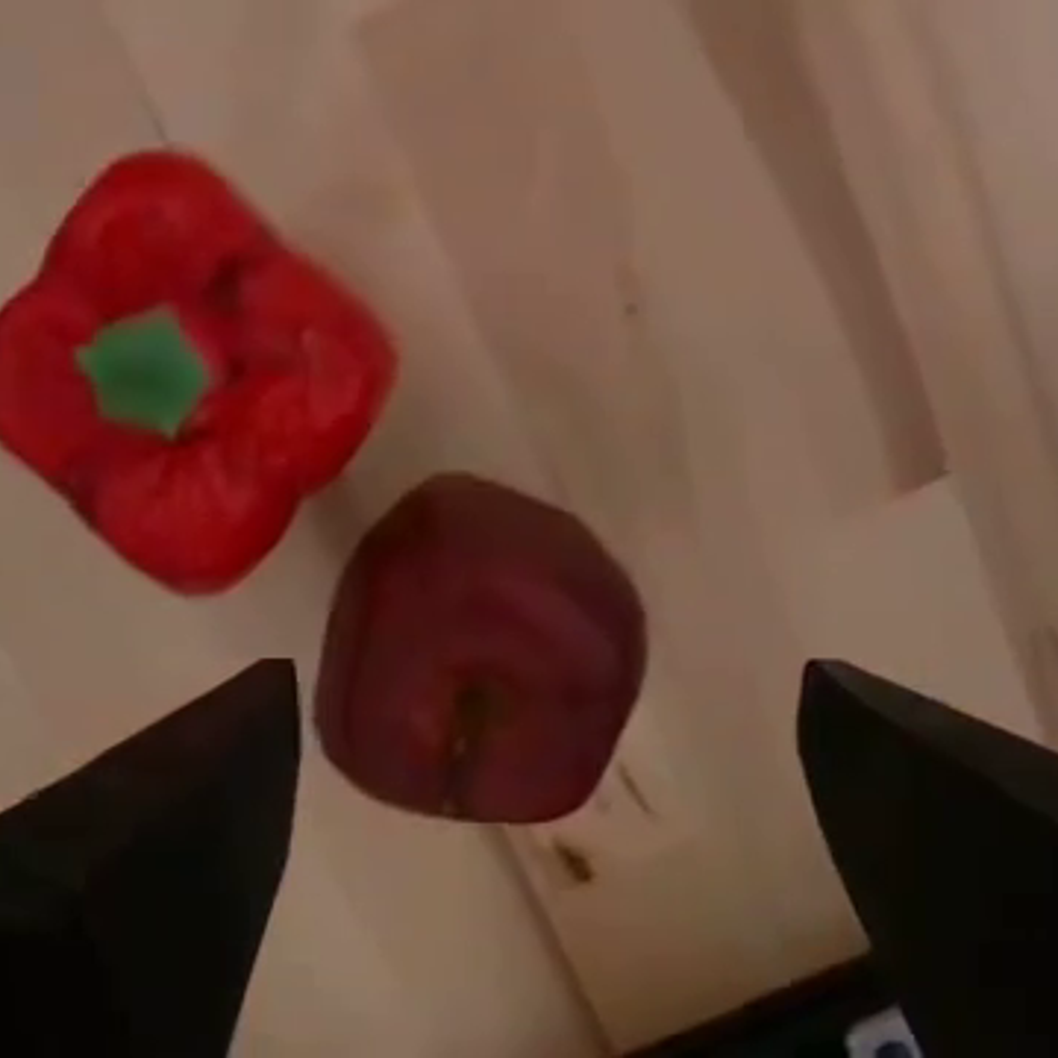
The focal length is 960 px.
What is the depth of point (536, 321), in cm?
22.1
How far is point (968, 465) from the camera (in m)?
0.23
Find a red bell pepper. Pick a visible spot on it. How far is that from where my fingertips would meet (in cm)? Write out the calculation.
Where the fingertips would meet: at (565, 697), depth ~ 10.9 cm
Red bell pepper: at (183, 365), depth ~ 15.3 cm
Forward = object depth - fingertip depth = 15.3 - 10.9 = 4.4 cm
Right of the fingertips ~ -5.7 cm
Down from the fingertips ~ -4.5 cm
Total distance = sqrt(forward**2 + right**2 + down**2) = sqrt(4.4**2 + (-5.7)**2 + (-4.5)**2) = 8.5 cm
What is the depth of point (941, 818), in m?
0.08
